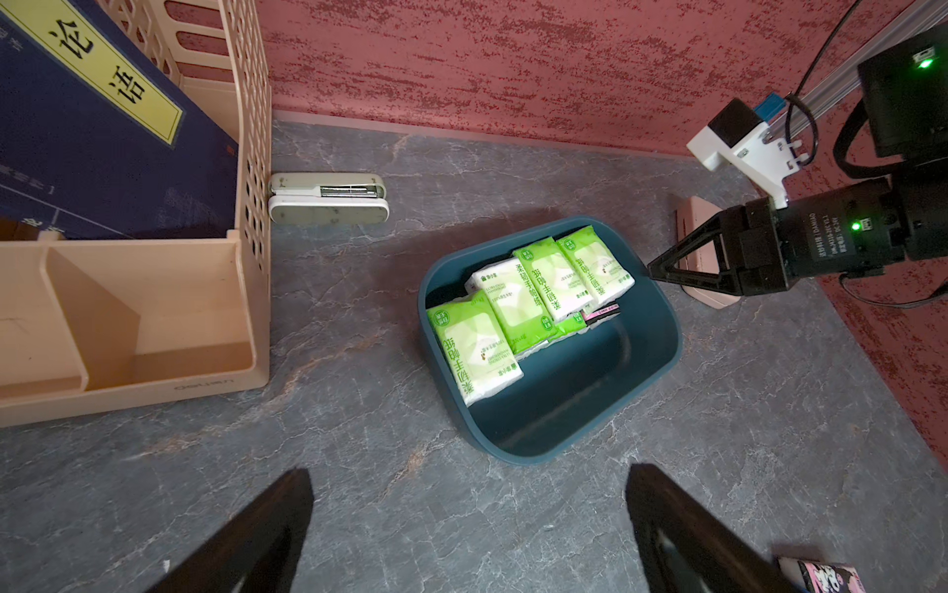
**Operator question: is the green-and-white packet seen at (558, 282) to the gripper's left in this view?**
no

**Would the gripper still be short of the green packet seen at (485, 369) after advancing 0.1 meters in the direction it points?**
yes

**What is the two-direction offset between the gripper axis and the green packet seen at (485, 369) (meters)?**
right: 0.011, down: 0.071

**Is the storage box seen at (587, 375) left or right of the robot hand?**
right

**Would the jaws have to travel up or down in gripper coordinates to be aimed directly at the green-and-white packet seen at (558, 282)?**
down

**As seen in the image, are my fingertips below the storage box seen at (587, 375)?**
yes

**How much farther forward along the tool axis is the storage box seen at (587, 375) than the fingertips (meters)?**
0.209

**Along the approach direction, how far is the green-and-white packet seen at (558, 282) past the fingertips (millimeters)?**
218

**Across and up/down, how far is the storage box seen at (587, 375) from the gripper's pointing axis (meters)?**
right: 0.121, down: 0.138

